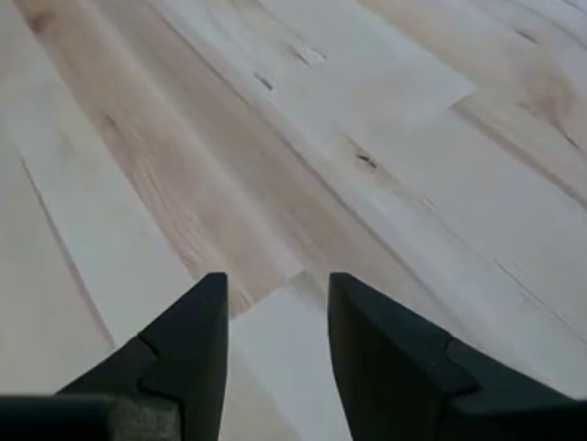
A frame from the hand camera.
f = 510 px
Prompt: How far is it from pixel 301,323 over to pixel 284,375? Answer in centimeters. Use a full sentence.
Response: Measured in 3D, the distance from pixel 301,323 to pixel 284,375 is 2.3cm.

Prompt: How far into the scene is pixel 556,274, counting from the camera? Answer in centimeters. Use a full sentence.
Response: The z-distance from the camera to pixel 556,274 is 22.2cm.

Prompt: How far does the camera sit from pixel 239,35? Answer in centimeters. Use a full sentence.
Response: Pixel 239,35 has a depth from the camera of 31.1cm.

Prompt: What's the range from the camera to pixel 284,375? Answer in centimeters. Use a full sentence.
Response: The estimated depth of pixel 284,375 from the camera is 20.8cm.

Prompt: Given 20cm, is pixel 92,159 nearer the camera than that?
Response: nope

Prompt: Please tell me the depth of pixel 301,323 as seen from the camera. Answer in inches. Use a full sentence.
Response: Pixel 301,323 has a depth from the camera of 8.6in.

